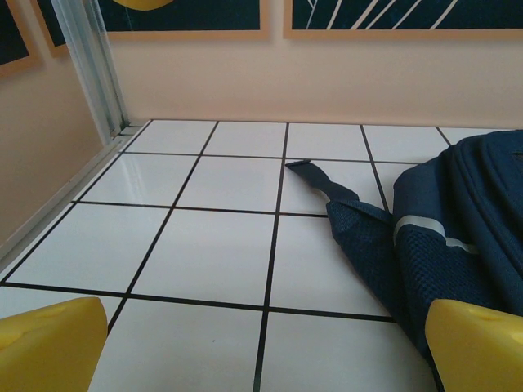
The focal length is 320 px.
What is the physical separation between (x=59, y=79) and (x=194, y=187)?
0.24m

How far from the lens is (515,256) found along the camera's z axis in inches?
7.57

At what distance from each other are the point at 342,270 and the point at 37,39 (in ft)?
1.38

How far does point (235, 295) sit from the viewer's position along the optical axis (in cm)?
22.7

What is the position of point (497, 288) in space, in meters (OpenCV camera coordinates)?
(0.141, 0.054, 0.190)

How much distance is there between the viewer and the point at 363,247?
0.809 feet

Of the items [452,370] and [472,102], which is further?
[472,102]

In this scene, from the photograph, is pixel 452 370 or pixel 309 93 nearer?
pixel 452 370

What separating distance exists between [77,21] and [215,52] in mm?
179

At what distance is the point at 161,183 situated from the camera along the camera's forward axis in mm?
341

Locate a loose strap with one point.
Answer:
(320, 177)

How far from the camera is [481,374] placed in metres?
0.07

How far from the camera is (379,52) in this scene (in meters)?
0.42

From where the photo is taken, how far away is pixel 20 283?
239 millimetres

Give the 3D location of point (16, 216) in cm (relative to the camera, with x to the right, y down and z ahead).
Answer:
(-24.9, 1.9, 32.8)

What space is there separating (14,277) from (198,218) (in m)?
0.15

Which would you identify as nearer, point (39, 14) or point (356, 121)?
point (39, 14)

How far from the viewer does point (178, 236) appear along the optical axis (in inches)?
10.86
